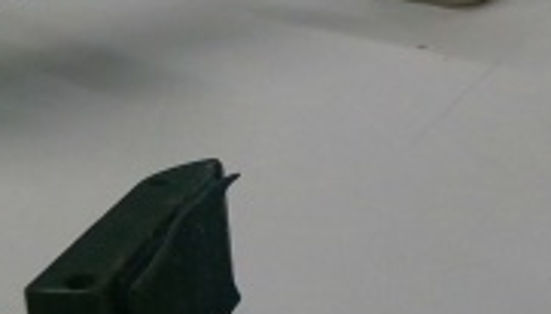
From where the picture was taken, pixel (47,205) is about 26.8 cm away.
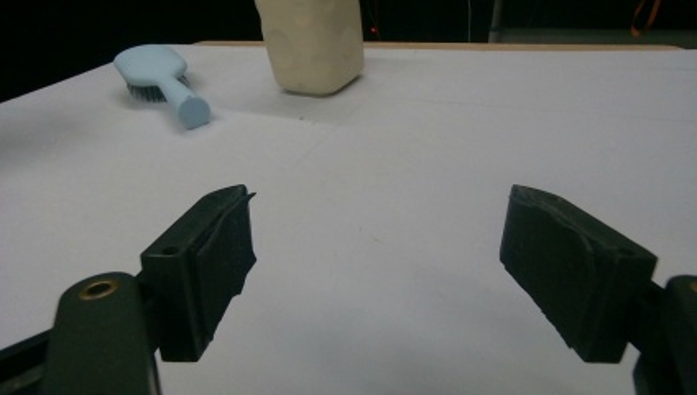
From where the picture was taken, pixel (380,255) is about 18.5 cm away.
